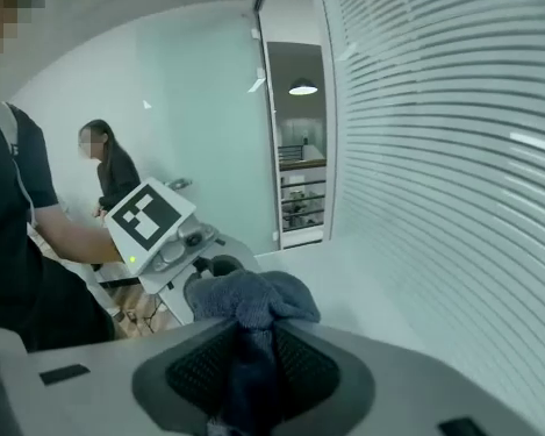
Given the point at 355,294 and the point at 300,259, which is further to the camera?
the point at 300,259

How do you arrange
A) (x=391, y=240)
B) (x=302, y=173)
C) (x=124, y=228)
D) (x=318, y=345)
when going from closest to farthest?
(x=318, y=345)
(x=124, y=228)
(x=391, y=240)
(x=302, y=173)

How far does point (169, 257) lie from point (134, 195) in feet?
0.239

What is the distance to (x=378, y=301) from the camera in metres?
0.212

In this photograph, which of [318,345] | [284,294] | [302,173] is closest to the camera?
[318,345]

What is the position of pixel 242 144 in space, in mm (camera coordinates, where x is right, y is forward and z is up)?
(-227, 1299, 569)

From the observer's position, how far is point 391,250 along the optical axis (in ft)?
1.360

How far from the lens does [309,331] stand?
3.06 inches

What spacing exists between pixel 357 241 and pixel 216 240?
48.6cm

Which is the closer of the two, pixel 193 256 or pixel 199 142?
pixel 193 256

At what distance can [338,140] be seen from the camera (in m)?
0.530

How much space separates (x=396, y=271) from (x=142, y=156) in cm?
164.7

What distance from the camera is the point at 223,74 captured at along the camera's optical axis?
1.088 metres

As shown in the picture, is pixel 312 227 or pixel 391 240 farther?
pixel 312 227

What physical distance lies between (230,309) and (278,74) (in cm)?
297.4

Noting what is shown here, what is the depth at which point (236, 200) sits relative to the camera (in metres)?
1.434

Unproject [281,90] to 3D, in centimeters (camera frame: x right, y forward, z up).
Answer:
(15.9, 229.2, 187.2)

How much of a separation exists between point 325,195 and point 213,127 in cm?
104.0

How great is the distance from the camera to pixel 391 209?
0.403m

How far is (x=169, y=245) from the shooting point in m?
0.166

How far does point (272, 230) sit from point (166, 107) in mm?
1340

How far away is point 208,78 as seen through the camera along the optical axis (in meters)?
1.071

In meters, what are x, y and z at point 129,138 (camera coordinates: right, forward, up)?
(-1.091, 1.065, 0.642)
